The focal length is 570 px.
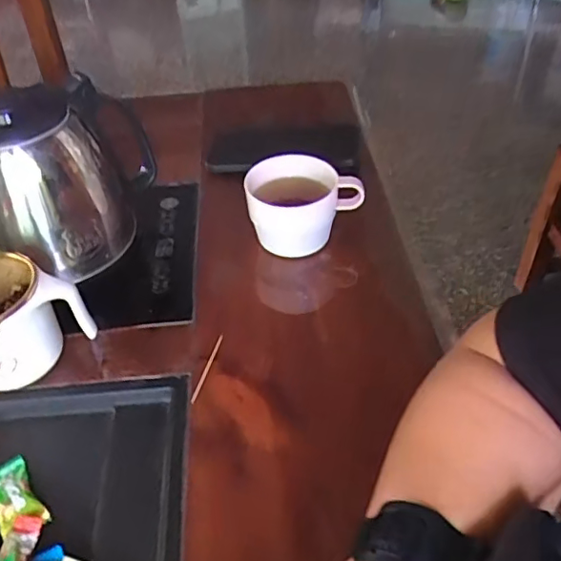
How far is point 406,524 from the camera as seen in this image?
0.837 ft

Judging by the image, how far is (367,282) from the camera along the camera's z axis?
485mm

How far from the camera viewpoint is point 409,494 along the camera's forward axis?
0.273 metres

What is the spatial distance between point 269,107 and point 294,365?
0.476 metres

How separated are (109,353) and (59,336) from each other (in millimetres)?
38

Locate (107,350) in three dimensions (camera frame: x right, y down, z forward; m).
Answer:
(-0.133, 0.054, 0.435)

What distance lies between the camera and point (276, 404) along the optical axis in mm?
393

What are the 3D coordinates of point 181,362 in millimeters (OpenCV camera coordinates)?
(-73, 61, 420)

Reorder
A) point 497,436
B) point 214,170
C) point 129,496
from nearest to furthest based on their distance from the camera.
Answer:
point 497,436 < point 129,496 < point 214,170

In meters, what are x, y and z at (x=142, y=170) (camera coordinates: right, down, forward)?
(-0.131, -0.105, 0.538)

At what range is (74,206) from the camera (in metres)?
0.471

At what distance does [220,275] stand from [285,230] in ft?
0.223

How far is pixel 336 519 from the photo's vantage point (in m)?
0.321

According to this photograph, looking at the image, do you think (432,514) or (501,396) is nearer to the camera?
(432,514)

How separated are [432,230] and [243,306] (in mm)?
1182

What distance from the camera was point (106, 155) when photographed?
0.488 m

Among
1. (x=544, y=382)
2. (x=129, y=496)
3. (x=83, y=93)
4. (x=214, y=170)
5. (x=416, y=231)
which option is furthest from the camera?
(x=416, y=231)

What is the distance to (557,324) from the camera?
31.6 centimetres

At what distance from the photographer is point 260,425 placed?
379 mm

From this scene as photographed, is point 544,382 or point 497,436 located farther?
point 544,382

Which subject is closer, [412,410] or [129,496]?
[412,410]

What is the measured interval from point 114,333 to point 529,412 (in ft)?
0.989

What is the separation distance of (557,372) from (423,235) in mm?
1264
